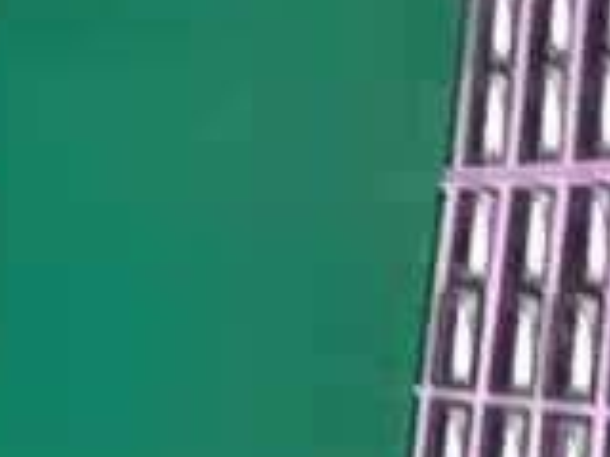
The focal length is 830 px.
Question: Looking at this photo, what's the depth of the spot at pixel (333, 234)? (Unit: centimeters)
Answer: About 52.6 centimeters.

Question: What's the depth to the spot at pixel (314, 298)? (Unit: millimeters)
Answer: About 505 millimeters.

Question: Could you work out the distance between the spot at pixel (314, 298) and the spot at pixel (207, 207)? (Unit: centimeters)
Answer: About 11.2 centimeters.

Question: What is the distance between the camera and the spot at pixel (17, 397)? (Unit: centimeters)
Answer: About 32.4 centimeters.

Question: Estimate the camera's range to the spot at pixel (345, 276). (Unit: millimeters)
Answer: About 537 millimeters.

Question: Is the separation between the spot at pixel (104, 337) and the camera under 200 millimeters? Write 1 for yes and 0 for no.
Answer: 0

